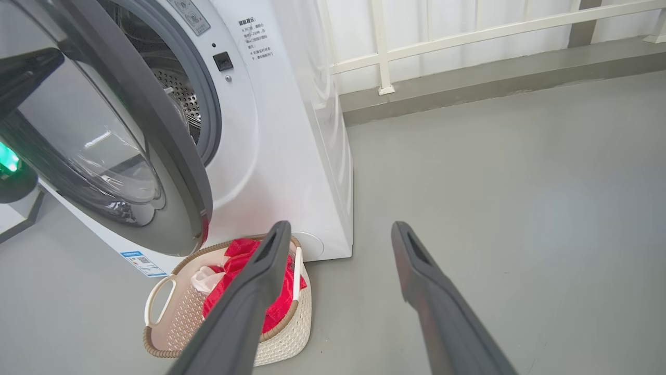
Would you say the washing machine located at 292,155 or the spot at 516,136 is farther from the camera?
the spot at 516,136

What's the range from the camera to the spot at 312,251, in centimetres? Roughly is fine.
58 centimetres

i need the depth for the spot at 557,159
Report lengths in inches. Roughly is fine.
25 inches

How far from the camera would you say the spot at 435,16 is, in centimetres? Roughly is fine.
104 centimetres

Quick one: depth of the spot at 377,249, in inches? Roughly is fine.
23 inches

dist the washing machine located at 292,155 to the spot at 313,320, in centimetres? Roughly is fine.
32 centimetres

